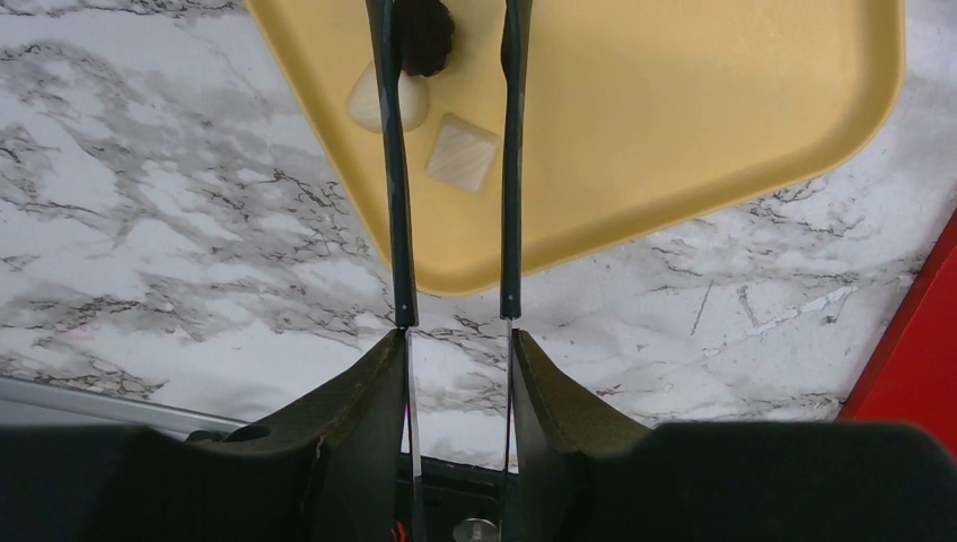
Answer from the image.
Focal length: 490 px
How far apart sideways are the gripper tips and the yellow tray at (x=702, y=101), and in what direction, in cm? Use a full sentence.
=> Centering the tool tip on the yellow tray calls for a sideways translation of 9.9 cm right.
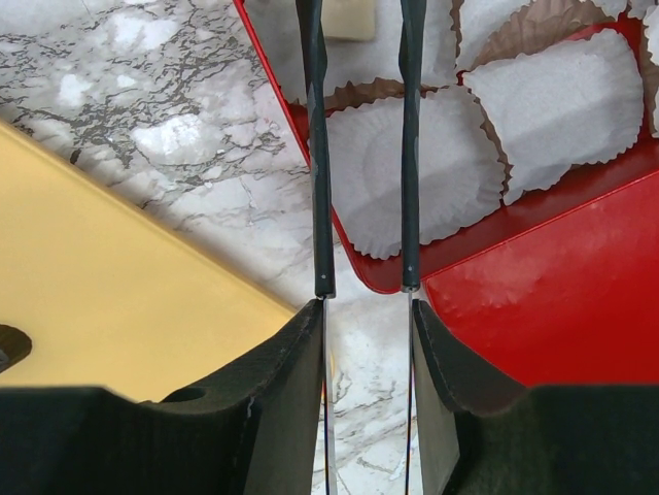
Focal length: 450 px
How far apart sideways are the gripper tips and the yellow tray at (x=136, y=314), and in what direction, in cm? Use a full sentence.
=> Centering the tool tip on the yellow tray calls for a sideways translation of 12.5 cm left.
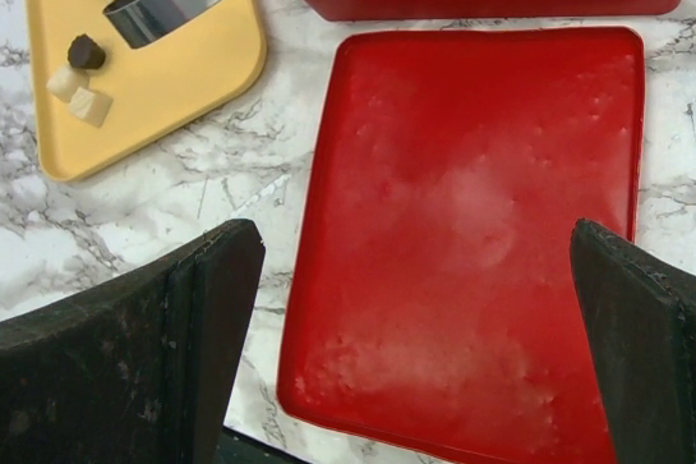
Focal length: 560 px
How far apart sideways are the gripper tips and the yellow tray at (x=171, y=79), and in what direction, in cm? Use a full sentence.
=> Centering the tool tip on the yellow tray calls for a sideways translation of 20.1 cm left.
